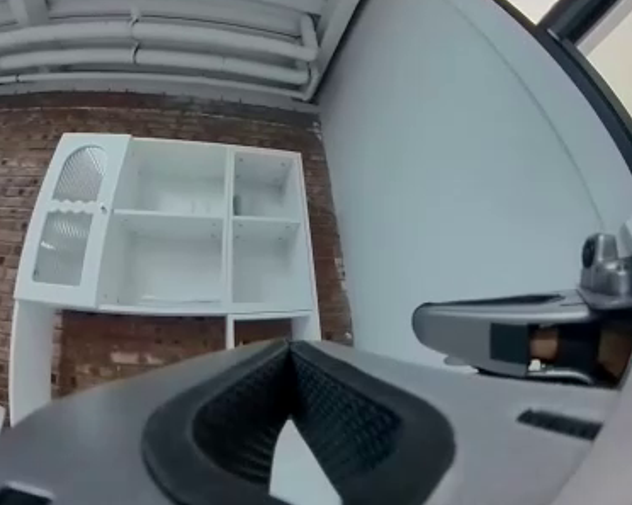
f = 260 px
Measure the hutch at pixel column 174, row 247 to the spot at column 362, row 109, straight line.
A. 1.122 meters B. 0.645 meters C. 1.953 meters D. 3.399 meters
A
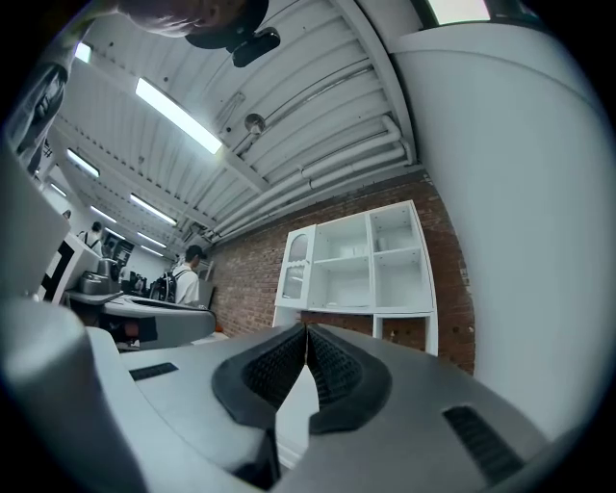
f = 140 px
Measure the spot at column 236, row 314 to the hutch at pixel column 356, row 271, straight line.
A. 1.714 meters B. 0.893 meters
A
